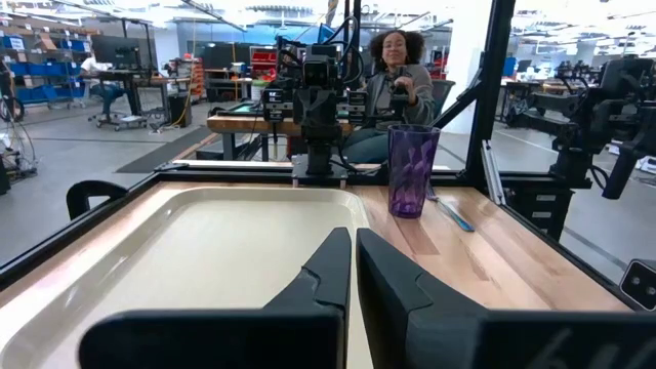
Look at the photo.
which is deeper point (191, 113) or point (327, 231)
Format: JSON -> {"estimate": "point (191, 113)"}
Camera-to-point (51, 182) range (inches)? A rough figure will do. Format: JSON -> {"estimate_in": 114}
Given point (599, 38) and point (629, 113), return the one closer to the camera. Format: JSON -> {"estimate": "point (629, 113)"}
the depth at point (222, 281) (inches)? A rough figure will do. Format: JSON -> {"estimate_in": 16}
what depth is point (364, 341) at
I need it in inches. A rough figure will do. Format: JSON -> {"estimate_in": 12}
